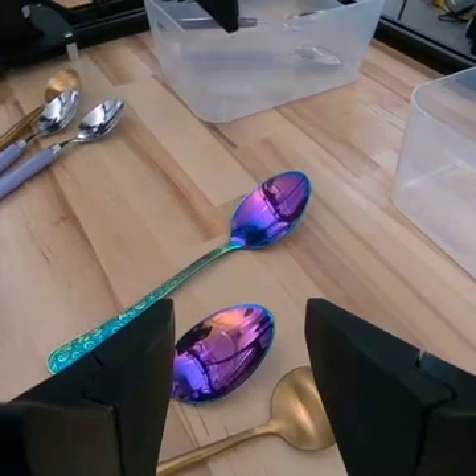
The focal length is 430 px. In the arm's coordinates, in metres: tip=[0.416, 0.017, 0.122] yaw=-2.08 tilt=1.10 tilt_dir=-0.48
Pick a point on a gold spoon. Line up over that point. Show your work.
Gold spoon: pixel (278, 413)
Where the gripper would land: (245, 462)
Error right in the picture: about 0.017 m
Error up in the picture: about 0.021 m
Picture right, in the arm's axes = (cos(yaw), sin(yaw)) = (cos(-2.08), sin(-2.08)) = (-0.487, -0.873)
Picture up, in the arm's axes = (-sin(yaw), cos(yaw)) = (0.873, -0.487)
Move = error right * picture right + error up * picture up = 0.017 * (-0.487, -0.873) + 0.021 * (0.873, -0.487) = (0.010, -0.025) m
New position = tip + move = (0.416, 0.017) + (0.010, -0.025) = (0.426, -0.008) m
Length of the move = sqrt(0.010^2 + (-0.025)^2) = 0.027 m
Lined up already (within 0.02 m)? 0.027 >= 0.02, so no
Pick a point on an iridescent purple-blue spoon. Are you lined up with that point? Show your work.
Iridescent purple-blue spoon: pixel (222, 353)
Where the gripper would land: (245, 462)
Error right in the picture: about -0.010 m
Error up in the picture: about 0.044 m
Picture right, in the arm's axes = (cos(yaw), sin(yaw)) = (cos(-2.08), sin(-2.08)) = (-0.487, -0.873)
Picture up, in the arm's axes = (-sin(yaw), cos(yaw)) = (0.873, -0.487)
Move = error right * picture right + error up * picture up = -0.010 * (-0.487, -0.873) + 0.044 * (0.873, -0.487) = (0.043, -0.013) m
New position = tip + move = (0.416, 0.017) + (0.043, -0.013) = (0.459, 0.004) m
Length of the move = sqrt(0.043^2 + (-0.013)^2) = 0.045 m
Lined up (within 0.02 m)? 0.045 >= 0.02, so no
